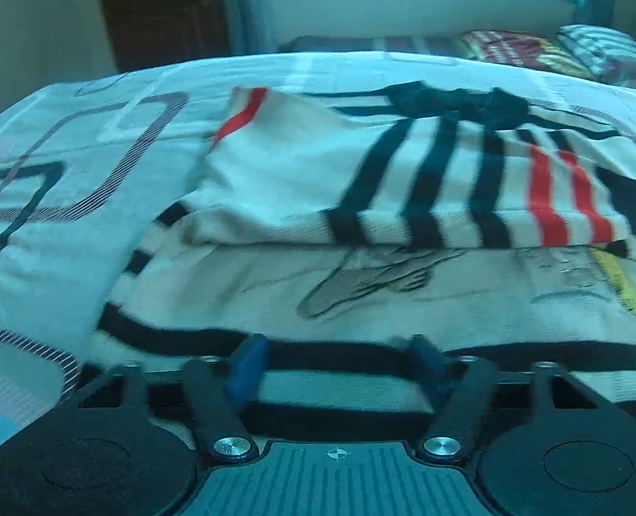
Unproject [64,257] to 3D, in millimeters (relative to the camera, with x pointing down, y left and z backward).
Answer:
(-1, 193, -223)

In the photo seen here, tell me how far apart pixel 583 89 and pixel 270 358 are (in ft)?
1.79

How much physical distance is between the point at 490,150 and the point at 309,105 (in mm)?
151

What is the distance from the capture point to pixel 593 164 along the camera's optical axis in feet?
0.73

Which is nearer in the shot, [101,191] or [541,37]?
[101,191]

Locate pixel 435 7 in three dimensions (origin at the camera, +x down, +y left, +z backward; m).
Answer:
(-1.275, -0.571, -1.420)

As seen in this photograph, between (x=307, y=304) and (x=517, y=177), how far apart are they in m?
0.16

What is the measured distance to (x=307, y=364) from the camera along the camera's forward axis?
0.15 m

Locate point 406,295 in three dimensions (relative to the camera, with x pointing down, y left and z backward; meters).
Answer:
(0.019, -0.043, -0.171)

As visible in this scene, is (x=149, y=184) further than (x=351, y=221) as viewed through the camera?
Yes

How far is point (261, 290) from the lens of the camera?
0.18 m

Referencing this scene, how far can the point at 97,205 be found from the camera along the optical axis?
26.2cm

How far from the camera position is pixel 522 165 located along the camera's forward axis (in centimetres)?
21.4

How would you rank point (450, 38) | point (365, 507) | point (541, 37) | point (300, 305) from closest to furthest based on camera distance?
point (365, 507) → point (300, 305) → point (541, 37) → point (450, 38)

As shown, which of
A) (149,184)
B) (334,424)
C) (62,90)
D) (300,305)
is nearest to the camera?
(334,424)

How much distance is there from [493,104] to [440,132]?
12.1 cm

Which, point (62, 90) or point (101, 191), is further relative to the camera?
point (62, 90)

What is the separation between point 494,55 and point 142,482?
1432 millimetres

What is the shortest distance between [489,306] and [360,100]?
25.0 centimetres

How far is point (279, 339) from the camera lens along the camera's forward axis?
160mm

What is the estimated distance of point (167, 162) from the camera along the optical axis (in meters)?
0.29

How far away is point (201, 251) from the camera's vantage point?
0.20m

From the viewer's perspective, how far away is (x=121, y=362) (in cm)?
15.5
